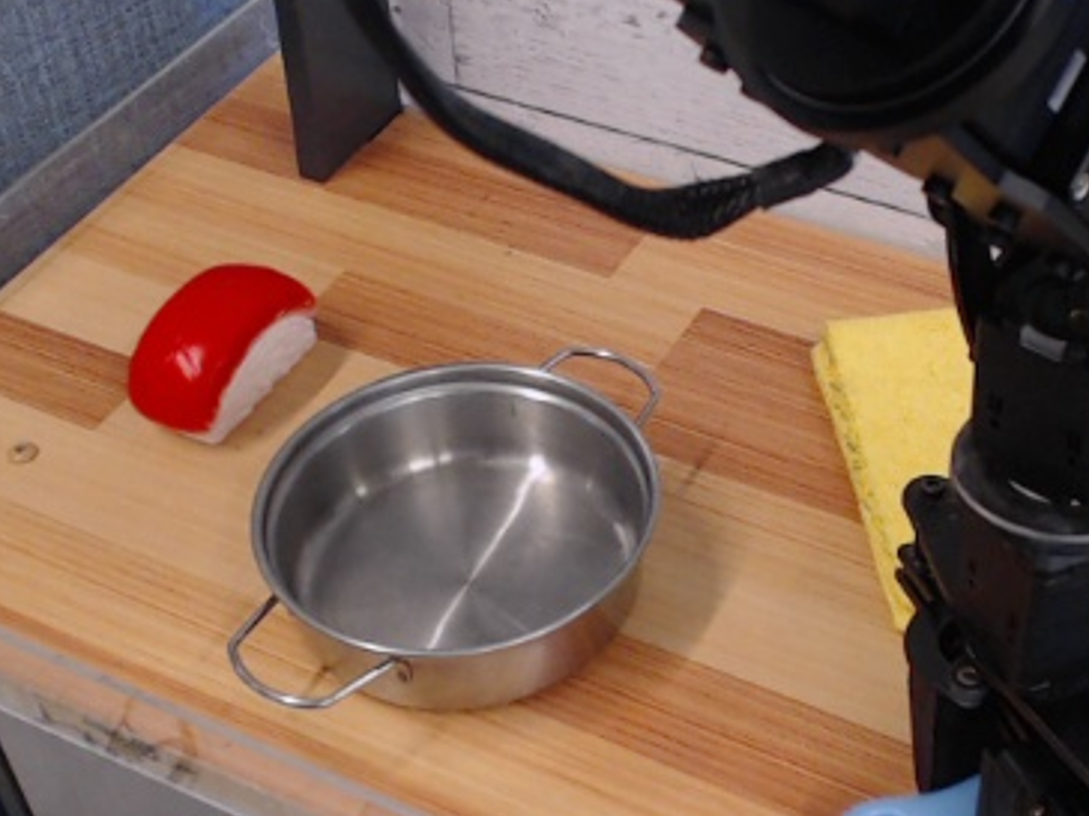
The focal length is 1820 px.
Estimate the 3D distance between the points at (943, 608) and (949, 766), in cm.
4.0
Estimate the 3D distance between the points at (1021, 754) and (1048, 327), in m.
0.097
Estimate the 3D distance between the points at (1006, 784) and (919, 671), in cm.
3.9
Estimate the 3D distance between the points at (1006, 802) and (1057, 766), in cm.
1.3
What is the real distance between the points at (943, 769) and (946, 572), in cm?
5.4
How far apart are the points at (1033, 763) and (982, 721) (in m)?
0.042
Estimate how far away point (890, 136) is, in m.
0.219
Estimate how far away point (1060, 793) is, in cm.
34.4
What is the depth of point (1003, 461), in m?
0.320
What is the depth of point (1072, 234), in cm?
25.3
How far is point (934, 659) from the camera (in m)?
0.375
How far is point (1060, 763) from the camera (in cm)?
34.6
